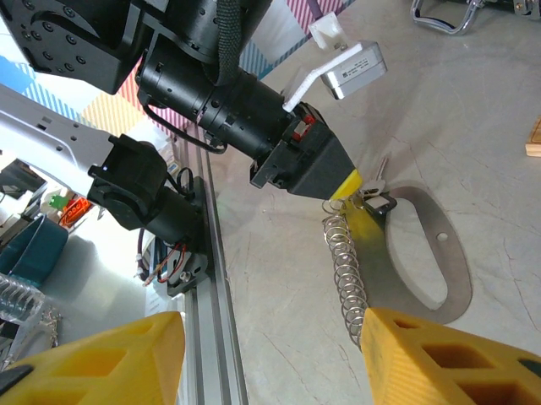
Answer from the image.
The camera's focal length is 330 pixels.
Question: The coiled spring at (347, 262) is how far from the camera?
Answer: roughly 0.288 m

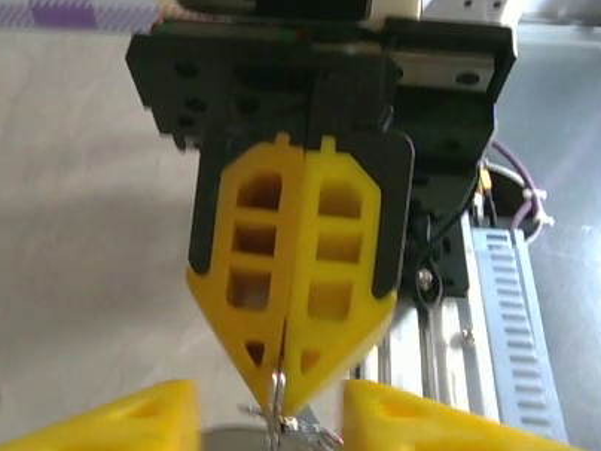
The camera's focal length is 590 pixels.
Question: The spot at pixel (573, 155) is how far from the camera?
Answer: roughly 0.552 m

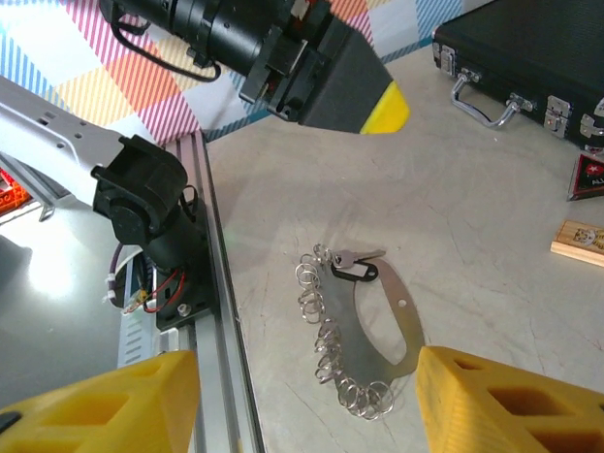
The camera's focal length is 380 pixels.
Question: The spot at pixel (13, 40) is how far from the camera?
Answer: roughly 0.540 m

